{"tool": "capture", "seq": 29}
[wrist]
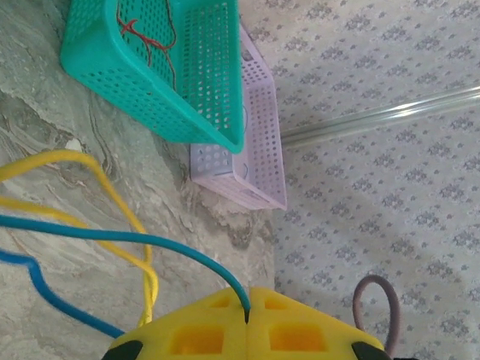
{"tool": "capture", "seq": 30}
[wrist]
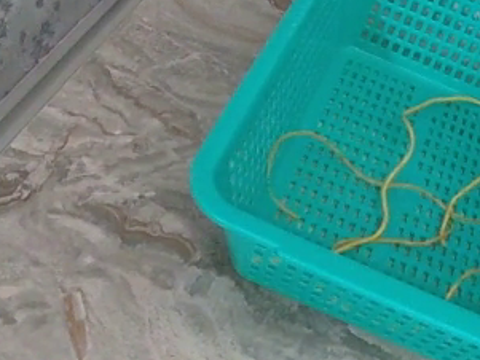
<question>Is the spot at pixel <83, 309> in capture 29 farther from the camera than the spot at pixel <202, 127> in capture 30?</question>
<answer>No.</answer>
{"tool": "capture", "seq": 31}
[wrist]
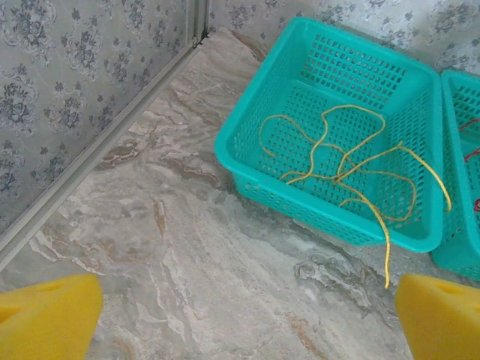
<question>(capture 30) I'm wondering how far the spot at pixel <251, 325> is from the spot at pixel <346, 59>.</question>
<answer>0.290 m.</answer>
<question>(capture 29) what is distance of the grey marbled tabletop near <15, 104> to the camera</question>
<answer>0.293 m.</answer>
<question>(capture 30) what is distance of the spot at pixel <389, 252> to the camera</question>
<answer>0.457 m.</answer>
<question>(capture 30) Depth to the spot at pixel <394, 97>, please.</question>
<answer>0.567 m.</answer>
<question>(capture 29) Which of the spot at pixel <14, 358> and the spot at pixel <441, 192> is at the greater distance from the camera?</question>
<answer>The spot at pixel <441, 192>.</answer>
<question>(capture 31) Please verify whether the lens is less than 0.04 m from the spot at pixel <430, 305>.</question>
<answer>No.</answer>
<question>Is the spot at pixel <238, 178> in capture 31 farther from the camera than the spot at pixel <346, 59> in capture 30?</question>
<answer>No.</answer>
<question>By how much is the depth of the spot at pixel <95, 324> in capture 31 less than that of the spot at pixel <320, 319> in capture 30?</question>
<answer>0.324 m.</answer>
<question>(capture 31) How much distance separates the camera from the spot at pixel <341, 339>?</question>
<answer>0.335 m.</answer>
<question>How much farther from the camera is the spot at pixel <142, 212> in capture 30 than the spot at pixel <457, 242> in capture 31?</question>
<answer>0.104 m.</answer>
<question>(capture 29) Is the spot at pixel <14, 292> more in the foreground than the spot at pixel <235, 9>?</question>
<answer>Yes.</answer>
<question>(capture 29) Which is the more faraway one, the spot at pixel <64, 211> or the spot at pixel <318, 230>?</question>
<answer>The spot at pixel <318, 230>.</answer>
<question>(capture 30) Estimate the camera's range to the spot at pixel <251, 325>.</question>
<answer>0.406 m.</answer>
